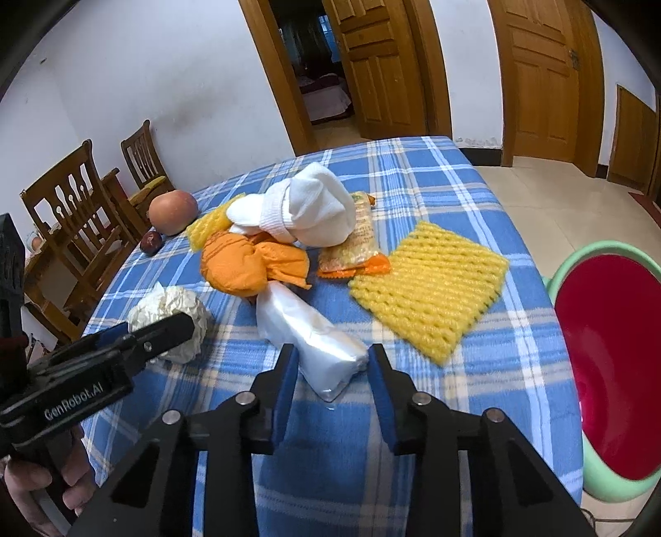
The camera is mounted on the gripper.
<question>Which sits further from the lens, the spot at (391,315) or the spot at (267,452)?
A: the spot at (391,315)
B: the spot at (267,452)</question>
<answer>A</answer>
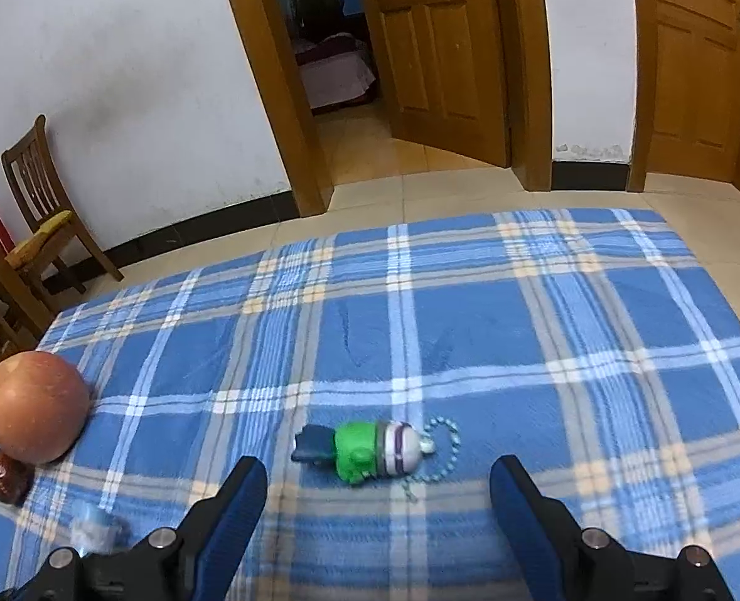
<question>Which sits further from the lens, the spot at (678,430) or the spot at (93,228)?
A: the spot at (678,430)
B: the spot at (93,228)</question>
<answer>B</answer>
